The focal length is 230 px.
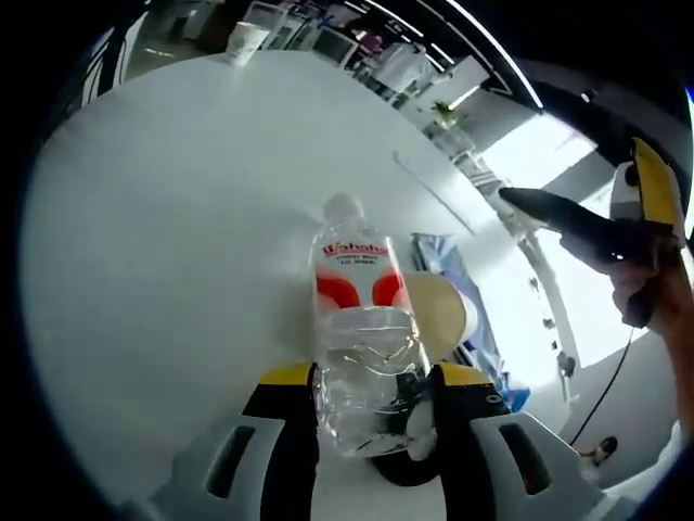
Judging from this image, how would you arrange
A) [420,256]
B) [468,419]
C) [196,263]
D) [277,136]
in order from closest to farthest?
[468,419] < [196,263] < [277,136] < [420,256]

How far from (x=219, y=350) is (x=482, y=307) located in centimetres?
33.1

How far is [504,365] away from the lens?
0.323 m

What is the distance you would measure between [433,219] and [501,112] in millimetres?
5392

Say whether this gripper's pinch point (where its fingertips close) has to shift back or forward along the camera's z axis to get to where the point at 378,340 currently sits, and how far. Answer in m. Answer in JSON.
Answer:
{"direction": "back", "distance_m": 0.022}

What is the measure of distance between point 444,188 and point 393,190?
286 mm

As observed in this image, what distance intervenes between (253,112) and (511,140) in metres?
4.574

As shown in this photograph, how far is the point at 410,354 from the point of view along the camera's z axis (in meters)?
0.102

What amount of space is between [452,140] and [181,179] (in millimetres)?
3409

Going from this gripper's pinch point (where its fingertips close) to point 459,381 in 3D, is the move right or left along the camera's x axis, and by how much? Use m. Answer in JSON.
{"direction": "right", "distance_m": 0.041}

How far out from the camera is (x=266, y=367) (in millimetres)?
113

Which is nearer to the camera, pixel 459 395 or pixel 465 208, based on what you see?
pixel 459 395

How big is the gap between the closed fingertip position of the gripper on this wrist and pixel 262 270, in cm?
8.5

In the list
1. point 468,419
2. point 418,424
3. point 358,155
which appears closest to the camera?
point 468,419

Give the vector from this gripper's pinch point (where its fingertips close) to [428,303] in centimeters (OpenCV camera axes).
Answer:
(4.3, -2.7, 2.5)

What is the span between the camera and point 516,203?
0.141 meters

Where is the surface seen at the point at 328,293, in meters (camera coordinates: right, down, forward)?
(-0.020, 0.013, 0.113)

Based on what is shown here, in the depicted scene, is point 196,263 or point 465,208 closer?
point 196,263

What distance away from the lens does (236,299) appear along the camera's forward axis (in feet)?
0.395

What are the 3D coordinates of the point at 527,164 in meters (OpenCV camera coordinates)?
(2.505, -1.632, 2.734)

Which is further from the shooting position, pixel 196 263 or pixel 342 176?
pixel 342 176

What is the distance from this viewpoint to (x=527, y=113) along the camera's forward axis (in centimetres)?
298.0

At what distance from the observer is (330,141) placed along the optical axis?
286 mm

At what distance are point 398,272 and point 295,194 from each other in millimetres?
125

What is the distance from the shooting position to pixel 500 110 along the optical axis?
11.886ft

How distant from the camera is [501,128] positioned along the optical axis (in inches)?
135.93

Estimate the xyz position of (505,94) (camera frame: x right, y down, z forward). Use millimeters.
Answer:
(3291, -4159, 3611)
